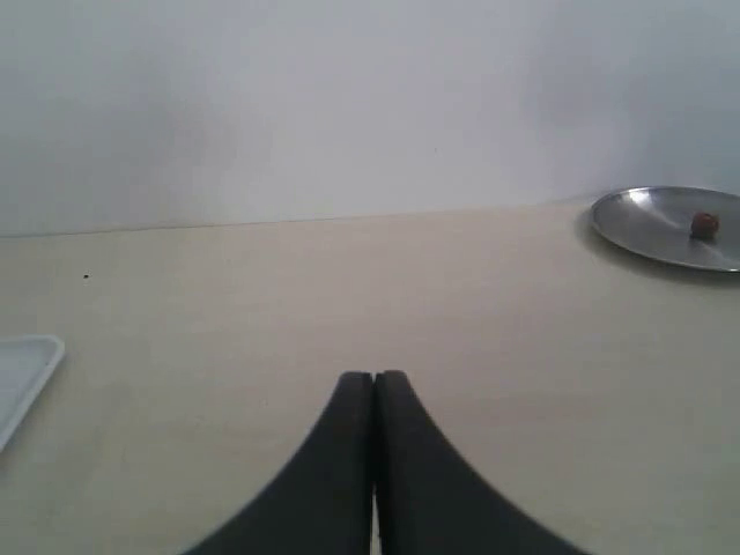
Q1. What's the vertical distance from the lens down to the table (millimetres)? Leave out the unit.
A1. 283

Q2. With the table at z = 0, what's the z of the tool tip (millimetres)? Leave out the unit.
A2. 196

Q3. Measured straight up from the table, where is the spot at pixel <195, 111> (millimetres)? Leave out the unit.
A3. 133

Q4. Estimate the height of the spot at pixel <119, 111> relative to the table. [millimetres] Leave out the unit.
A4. 136

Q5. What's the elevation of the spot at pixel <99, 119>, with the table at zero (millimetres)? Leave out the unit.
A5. 128

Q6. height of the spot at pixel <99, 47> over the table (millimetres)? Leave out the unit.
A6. 202

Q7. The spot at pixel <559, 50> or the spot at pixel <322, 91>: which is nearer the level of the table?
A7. spot at pixel <322, 91>

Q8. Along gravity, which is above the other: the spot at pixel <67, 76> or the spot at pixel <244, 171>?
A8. spot at pixel <67, 76>

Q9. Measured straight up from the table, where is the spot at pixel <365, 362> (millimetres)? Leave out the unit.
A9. 0

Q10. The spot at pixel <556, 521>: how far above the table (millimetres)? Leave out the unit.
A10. 0

